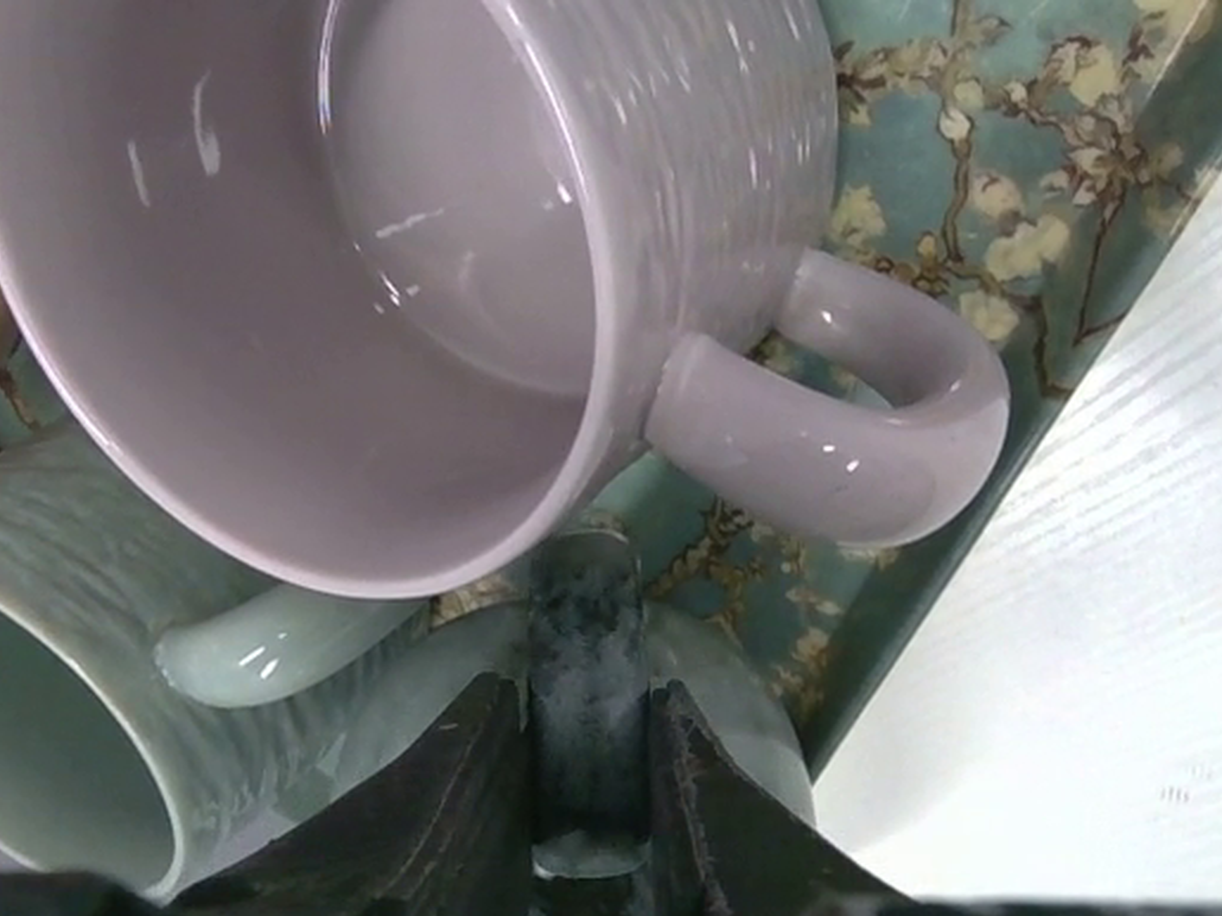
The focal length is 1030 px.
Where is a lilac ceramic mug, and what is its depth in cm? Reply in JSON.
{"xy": [404, 236], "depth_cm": 20.5}
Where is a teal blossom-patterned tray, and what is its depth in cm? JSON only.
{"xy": [1047, 117], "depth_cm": 15.6}
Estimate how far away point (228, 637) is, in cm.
18.3
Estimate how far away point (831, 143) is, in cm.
15.8
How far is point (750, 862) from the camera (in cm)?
8.2
